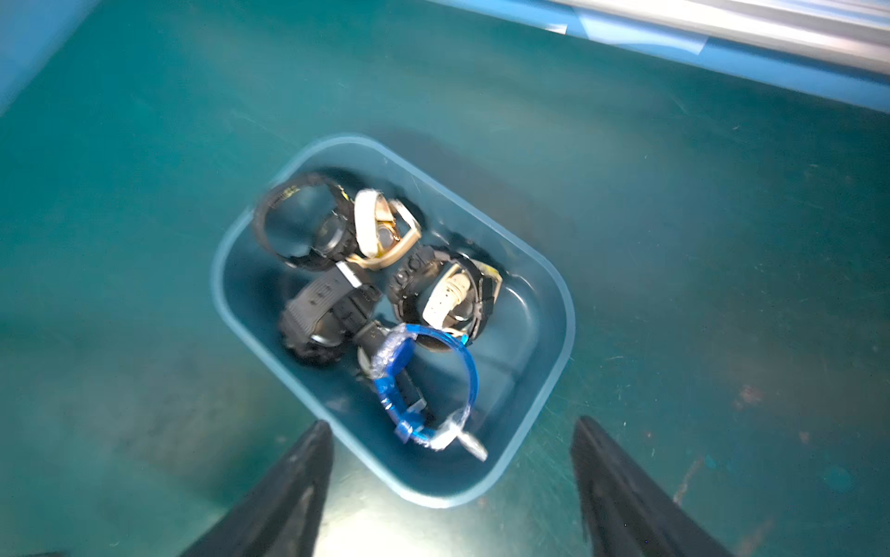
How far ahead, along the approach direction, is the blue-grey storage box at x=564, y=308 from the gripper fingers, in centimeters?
11.7 cm
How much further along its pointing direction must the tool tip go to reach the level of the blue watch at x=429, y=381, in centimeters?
13.5 cm
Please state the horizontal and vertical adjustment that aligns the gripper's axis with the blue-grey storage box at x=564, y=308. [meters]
right: 0.077 m, then down: 0.030 m
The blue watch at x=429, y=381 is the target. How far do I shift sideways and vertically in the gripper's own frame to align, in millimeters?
left: 18 mm, then down: 109 mm
